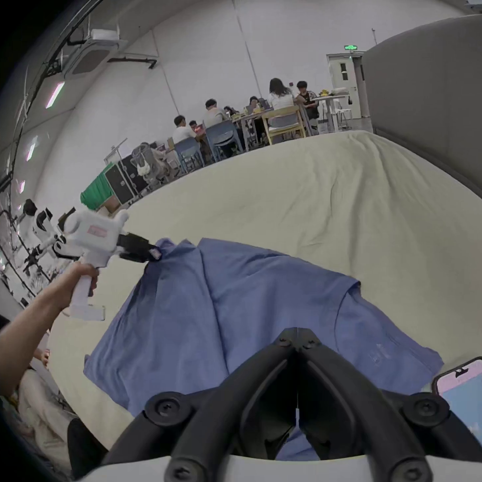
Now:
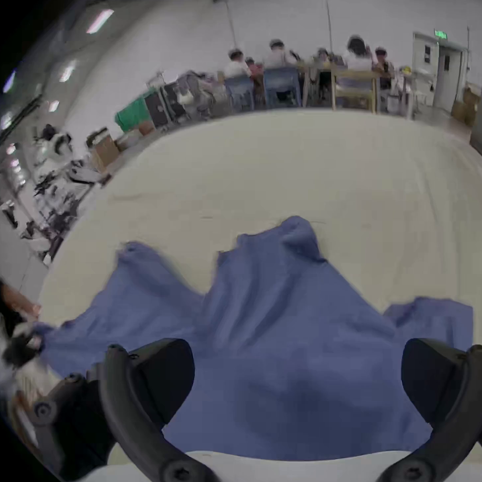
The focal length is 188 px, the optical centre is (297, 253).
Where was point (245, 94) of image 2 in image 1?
[195, 155]
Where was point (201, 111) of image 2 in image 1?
[160, 180]
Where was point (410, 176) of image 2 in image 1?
[304, 167]
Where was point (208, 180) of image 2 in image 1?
[182, 211]
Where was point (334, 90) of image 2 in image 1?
[268, 131]
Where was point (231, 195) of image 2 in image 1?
[197, 212]
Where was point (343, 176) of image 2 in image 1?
[261, 182]
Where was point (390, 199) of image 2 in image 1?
[287, 182]
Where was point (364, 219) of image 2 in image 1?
[270, 195]
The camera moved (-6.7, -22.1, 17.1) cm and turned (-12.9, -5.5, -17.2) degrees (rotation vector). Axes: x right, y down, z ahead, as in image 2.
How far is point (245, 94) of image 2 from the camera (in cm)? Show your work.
In image 1: (195, 155)
Lens distortion: too large to triangulate
Depth ~ 230.2 cm
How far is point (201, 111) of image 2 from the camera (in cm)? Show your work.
In image 1: (160, 180)
Lens distortion: too large to triangulate
Depth ~ 257.3 cm
